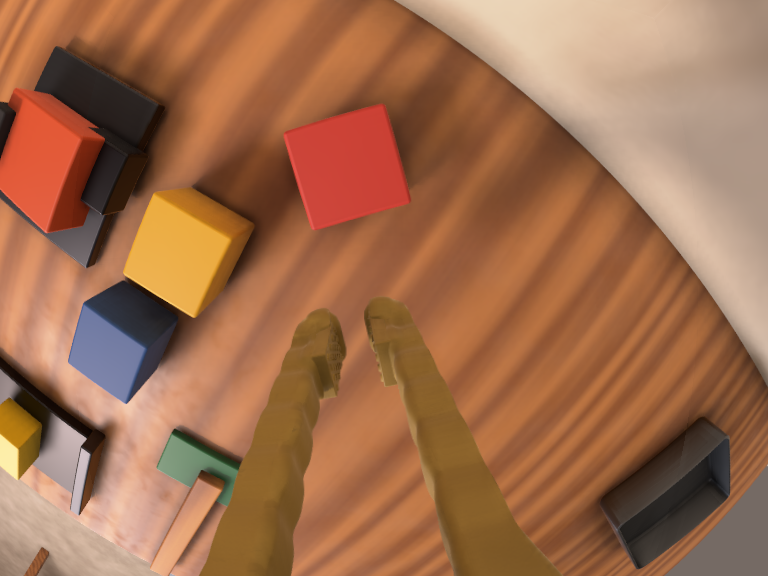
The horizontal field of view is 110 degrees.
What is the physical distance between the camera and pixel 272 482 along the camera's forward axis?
0.257 ft

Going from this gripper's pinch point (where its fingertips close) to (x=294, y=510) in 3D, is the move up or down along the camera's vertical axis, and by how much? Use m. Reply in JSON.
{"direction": "down", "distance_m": 0.032}

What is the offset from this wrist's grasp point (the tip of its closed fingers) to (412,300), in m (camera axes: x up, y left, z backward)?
(0.011, -0.031, -0.082)

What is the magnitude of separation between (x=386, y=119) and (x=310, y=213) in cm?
5.7

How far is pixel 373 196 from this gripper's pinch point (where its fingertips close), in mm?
64

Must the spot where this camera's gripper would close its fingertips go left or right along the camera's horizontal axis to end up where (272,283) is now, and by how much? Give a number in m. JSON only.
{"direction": "left", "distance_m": 0.057}

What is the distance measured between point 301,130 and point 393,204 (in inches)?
2.20

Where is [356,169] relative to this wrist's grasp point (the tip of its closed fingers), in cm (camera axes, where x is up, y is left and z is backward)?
(7.4, 0.0, -0.8)

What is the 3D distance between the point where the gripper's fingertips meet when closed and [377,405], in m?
0.121

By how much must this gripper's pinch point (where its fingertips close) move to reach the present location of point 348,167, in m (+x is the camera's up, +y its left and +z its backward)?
(0.075, 0.004, -0.008)

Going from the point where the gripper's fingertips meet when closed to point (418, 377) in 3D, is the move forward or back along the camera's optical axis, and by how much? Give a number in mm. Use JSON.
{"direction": "back", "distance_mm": 60}

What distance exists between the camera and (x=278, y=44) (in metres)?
0.202

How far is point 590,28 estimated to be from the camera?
0.121 metres

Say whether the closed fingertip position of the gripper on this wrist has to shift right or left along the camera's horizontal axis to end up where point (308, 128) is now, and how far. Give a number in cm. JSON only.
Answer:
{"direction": "left", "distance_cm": 2.2}

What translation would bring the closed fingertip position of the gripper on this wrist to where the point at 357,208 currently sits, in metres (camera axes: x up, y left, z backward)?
(0.056, 0.000, -0.014)

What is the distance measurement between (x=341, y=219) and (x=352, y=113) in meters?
0.051

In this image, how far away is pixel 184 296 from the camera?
0.191 m

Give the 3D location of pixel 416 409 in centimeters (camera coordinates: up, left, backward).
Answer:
(-3.0, -0.8, -9.7)

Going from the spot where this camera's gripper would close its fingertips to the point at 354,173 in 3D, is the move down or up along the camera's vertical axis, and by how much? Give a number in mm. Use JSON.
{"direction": "up", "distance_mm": 72}

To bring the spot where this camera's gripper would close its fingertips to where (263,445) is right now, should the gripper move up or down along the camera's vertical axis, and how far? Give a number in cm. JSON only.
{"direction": "down", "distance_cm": 2.1}
